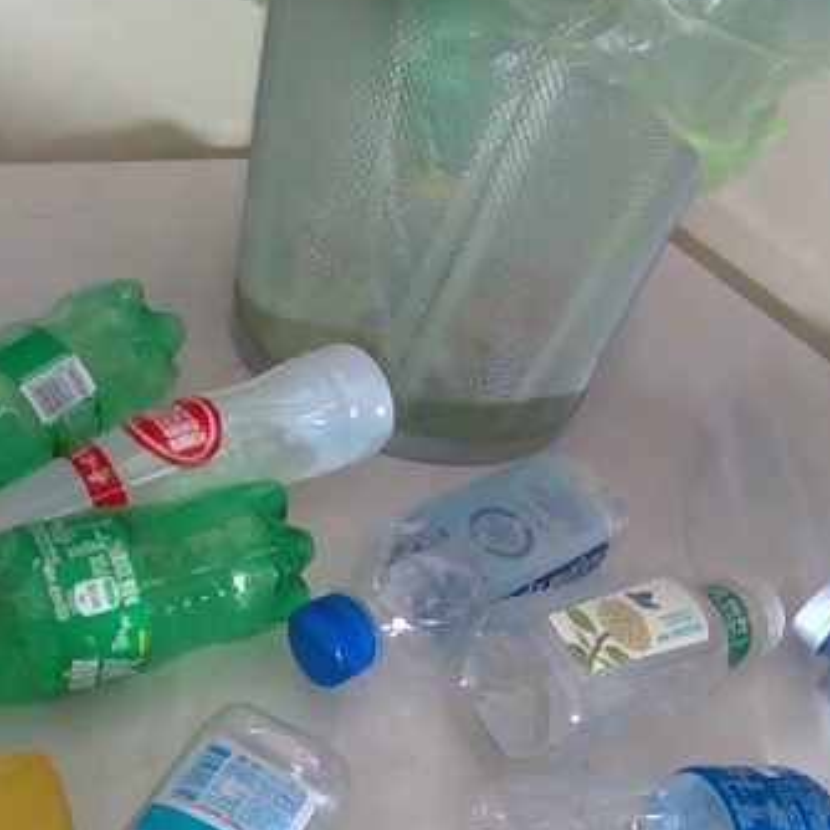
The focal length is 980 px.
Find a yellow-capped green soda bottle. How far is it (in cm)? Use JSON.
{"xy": [73, 587], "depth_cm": 31.3}
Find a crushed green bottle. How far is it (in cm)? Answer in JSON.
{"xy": [23, 388], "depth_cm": 37.8}
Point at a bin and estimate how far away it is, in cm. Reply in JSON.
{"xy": [446, 214], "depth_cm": 41.8}
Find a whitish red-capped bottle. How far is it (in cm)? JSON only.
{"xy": [172, 451], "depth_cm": 38.3}
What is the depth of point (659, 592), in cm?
39.3
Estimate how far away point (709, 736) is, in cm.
42.0
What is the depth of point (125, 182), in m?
0.64
